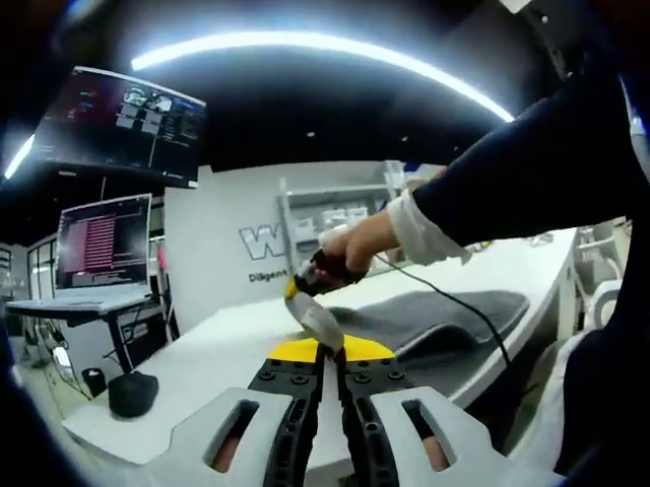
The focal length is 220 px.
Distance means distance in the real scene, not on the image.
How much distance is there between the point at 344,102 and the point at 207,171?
2.225 metres

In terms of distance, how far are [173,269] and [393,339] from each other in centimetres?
315.2

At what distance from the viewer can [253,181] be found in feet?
9.811

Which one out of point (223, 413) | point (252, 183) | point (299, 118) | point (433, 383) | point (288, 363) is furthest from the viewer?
point (252, 183)

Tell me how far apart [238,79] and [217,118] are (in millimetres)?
600

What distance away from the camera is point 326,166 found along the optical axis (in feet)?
11.163

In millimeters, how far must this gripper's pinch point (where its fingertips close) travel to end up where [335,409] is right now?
93

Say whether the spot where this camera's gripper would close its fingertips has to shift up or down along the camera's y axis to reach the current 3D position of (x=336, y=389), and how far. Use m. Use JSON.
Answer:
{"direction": "down", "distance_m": 0.093}

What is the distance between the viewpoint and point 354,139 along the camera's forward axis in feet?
10.155

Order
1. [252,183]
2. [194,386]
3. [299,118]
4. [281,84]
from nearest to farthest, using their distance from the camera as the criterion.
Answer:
[194,386] → [281,84] → [299,118] → [252,183]

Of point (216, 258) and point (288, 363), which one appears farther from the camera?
point (216, 258)

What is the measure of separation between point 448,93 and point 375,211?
2329 mm

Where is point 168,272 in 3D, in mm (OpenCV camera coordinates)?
(-2272, 414, 2392)

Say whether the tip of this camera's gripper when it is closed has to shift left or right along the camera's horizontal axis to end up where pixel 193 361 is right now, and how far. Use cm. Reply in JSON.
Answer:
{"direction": "left", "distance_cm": 23.4}

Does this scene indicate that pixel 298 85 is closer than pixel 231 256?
Yes

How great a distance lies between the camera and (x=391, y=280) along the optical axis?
3.221ft

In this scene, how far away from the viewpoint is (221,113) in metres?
2.013

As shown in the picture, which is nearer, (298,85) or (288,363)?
(288,363)

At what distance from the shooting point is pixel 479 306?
0.277 meters

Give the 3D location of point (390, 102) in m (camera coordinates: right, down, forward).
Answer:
(0.854, -1.953, 2.451)

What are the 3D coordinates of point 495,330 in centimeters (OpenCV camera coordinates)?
(19.4, 10.2, 18.0)

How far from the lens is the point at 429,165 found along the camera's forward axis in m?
4.197

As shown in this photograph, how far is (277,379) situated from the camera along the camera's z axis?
0.068 metres

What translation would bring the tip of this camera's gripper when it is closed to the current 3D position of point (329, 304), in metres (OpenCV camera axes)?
(0.004, 0.154, 0.567)

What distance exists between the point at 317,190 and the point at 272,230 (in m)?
0.871

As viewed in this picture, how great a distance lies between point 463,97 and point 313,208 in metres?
3.093

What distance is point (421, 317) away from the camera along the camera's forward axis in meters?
0.336
